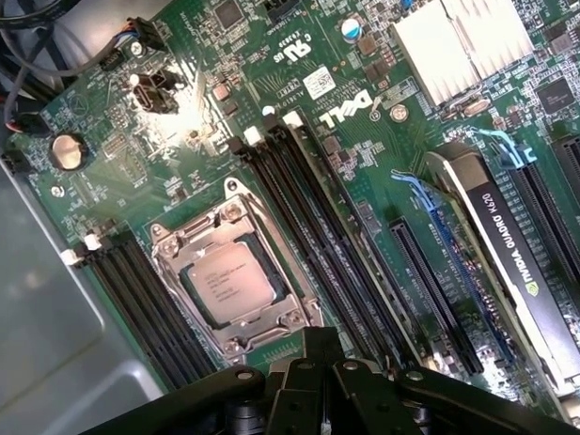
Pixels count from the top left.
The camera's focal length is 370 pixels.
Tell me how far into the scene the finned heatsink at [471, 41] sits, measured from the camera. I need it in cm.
About 15.8 centimeters.
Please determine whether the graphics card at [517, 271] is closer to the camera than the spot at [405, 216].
Yes.
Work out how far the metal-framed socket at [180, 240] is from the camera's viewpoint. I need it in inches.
About 8.4 inches.
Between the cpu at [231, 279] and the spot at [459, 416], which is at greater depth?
The cpu at [231, 279].
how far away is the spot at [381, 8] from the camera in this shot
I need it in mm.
About 171 millimeters.
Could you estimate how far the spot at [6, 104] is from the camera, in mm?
About 191 millimeters.
